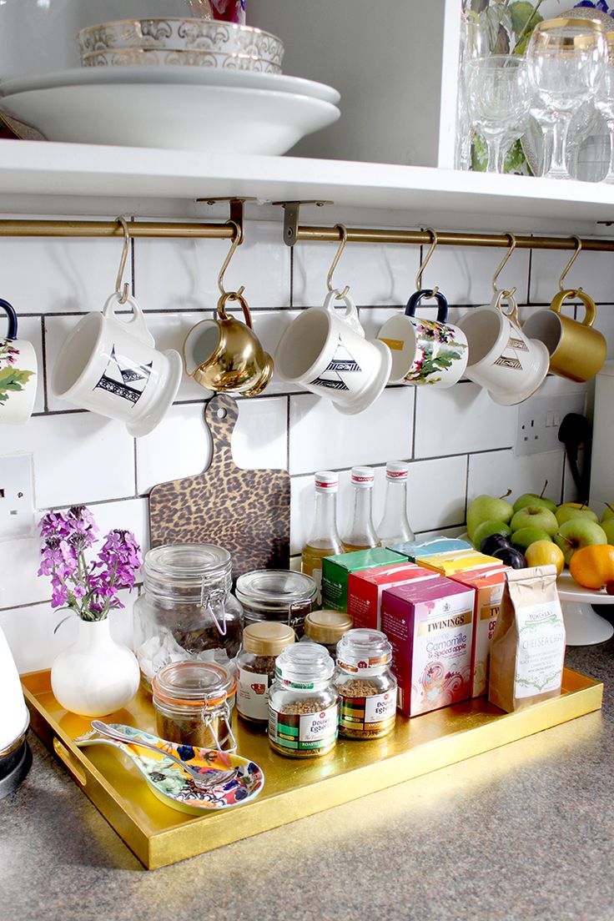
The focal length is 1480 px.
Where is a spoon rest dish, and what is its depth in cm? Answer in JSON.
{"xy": [176, 777], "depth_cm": 137.5}
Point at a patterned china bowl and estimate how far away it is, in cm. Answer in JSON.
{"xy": [183, 37], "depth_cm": 119.4}
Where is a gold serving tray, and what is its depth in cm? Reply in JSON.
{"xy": [284, 775], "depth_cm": 140.6}
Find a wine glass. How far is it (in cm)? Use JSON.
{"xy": [563, 78], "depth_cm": 146.5}
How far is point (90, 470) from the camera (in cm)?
154.9
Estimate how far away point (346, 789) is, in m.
1.40
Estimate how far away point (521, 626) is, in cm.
150.8
